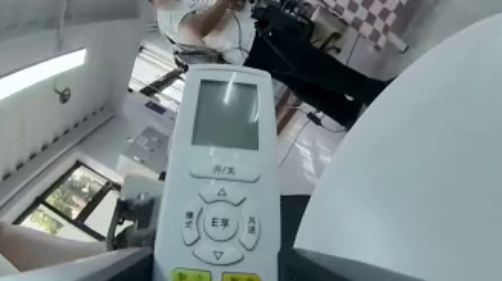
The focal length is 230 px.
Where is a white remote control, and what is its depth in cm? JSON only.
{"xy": [216, 246], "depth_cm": 8.8}
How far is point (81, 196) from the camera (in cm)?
307.5
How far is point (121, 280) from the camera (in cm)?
6.9
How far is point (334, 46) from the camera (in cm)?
260.0
